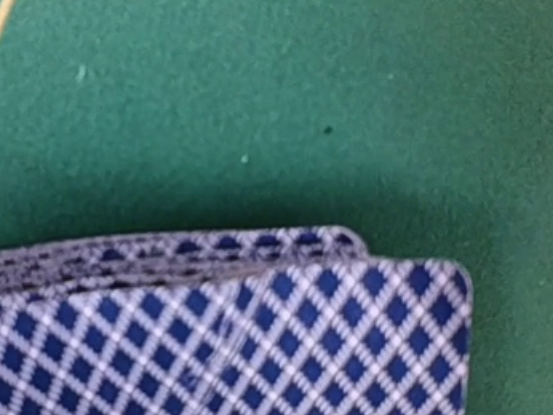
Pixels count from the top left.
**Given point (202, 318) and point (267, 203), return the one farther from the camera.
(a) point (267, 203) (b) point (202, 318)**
a

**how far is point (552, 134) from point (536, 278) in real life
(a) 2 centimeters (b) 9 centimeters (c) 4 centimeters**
a

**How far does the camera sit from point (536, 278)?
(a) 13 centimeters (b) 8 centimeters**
b

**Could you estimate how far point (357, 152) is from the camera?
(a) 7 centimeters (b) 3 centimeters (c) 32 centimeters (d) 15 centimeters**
a

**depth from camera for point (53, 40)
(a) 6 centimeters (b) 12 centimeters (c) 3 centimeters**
a

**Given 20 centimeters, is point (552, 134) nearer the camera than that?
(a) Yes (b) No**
a

